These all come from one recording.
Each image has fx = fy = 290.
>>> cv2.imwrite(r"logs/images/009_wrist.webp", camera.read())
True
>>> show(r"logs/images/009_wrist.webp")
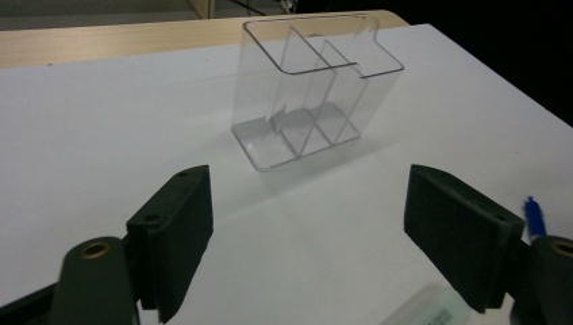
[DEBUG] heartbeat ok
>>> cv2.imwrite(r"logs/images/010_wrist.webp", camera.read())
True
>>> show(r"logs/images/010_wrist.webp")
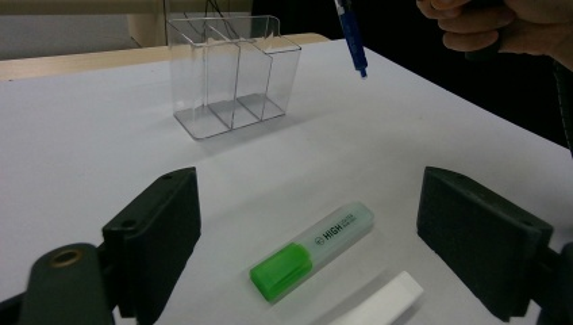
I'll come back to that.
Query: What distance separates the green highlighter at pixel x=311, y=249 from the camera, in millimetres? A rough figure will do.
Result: 221
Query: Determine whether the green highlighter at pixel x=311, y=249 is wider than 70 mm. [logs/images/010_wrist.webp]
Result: No.
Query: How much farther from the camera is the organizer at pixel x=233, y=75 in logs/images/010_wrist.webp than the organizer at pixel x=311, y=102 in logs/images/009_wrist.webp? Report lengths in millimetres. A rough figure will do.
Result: 69
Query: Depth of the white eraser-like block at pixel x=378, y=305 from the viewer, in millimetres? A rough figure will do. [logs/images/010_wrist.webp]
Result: 189
